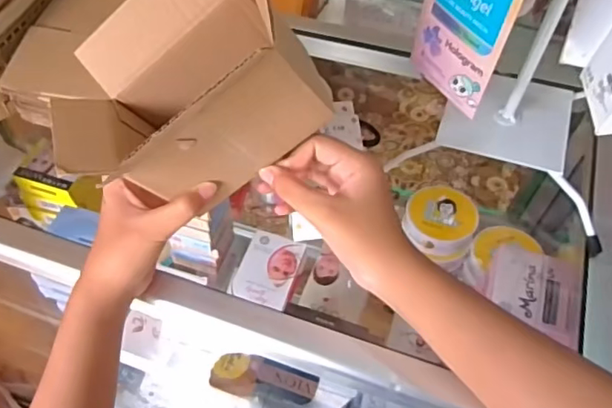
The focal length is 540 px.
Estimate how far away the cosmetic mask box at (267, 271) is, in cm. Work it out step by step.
Endpoints: (279, 236), (256, 303)
True size: about 8.9 cm
Size in pixels = sqrt((279 - 256)^2 + (303 - 236)^2) = 71 px
Distance from the camera = focal length * true size / size in pixels = 540 * 8.9 / 71 = 67.7 cm
